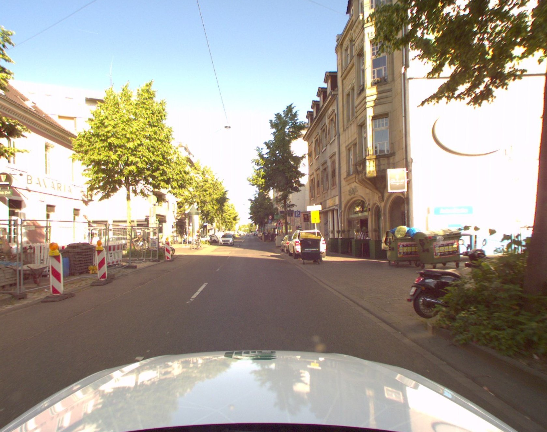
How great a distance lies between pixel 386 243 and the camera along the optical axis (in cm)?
1408

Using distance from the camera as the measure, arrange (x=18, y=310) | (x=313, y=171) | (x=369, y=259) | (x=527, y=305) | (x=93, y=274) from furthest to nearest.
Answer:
(x=313, y=171) → (x=369, y=259) → (x=93, y=274) → (x=18, y=310) → (x=527, y=305)

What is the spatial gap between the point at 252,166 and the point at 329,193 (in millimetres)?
7403

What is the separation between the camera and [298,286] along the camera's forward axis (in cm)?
909

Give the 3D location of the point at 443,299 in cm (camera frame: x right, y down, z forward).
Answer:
(251, 123, 493)

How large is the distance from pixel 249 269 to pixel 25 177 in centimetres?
1388

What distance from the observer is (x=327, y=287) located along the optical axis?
29.8 feet

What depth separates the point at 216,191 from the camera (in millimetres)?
45373

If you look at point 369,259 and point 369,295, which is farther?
point 369,259

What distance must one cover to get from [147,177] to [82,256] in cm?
886

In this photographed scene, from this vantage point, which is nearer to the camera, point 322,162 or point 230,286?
point 230,286

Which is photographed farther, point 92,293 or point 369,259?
point 369,259

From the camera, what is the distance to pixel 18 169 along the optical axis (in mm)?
16049

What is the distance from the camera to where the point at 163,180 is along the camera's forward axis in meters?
19.4

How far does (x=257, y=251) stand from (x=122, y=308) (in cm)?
2056

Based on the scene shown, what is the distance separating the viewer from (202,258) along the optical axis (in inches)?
786

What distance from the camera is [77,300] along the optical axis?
725 cm

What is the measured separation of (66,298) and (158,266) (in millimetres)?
7893

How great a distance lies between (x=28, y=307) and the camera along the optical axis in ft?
21.8

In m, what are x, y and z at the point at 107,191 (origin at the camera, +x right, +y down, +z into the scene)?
(-11.75, -1.73, 21.50)

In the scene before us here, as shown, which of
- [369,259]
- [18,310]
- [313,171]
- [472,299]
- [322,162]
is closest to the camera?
[472,299]

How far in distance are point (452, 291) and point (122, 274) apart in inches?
449

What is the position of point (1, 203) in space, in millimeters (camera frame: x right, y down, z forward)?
(-13735, -626, 14834)
